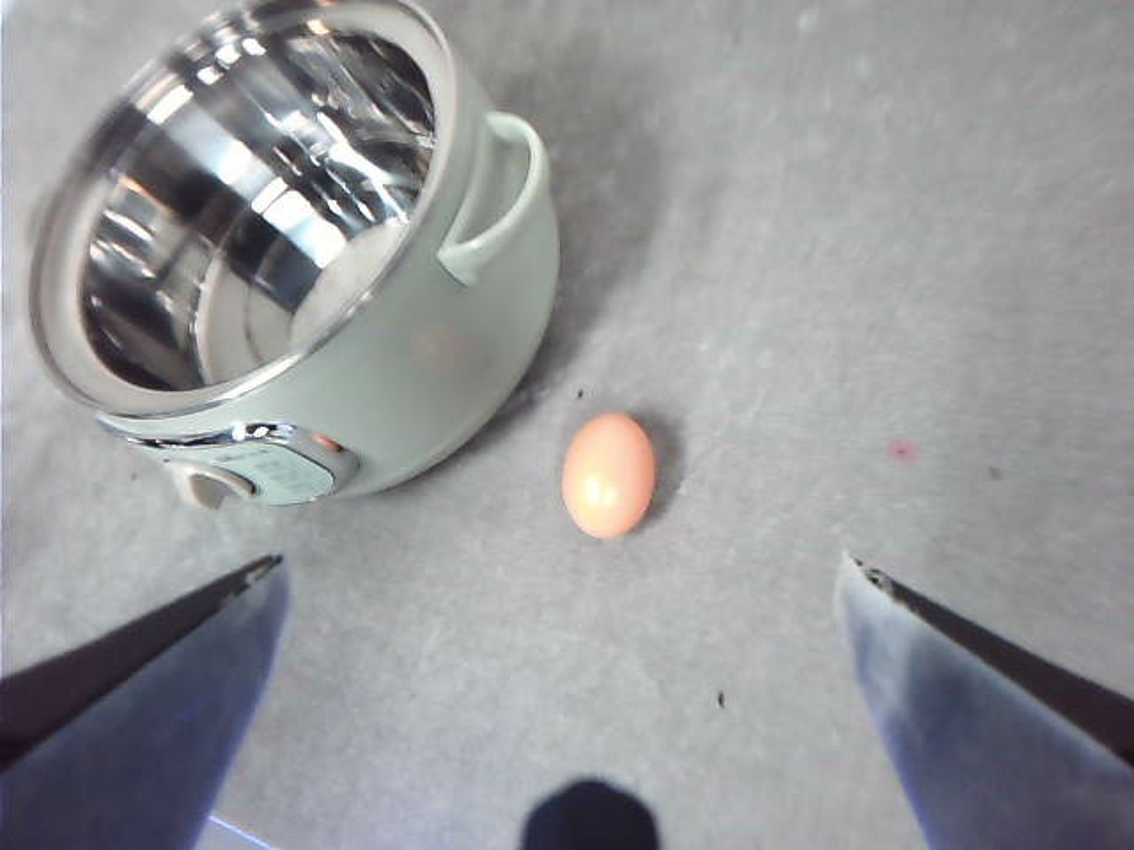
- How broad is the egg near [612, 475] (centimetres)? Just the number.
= 4.4
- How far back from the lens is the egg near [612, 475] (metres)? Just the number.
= 0.357
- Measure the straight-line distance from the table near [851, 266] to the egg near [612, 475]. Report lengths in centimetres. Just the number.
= 16.0
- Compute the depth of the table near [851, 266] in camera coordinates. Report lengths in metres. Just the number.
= 0.394
